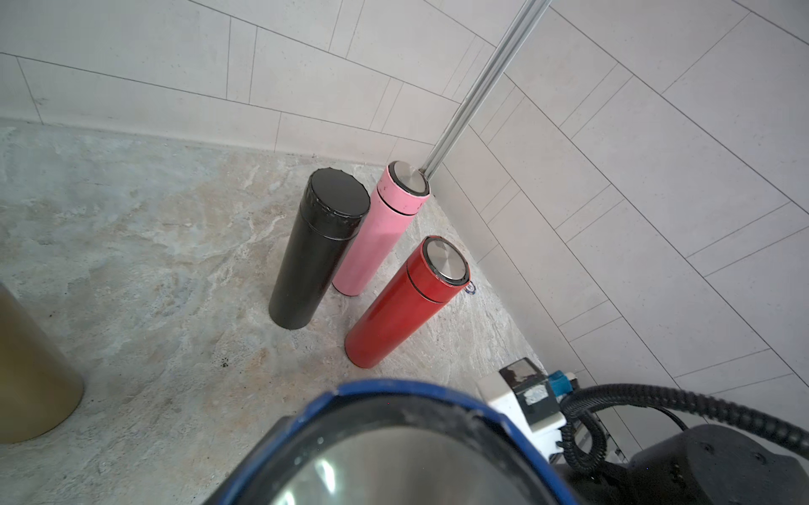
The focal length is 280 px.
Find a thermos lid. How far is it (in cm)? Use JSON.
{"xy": [335, 204], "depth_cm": 25.5}
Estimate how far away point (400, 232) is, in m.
0.383
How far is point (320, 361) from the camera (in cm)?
39.7
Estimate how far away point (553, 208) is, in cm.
63.1
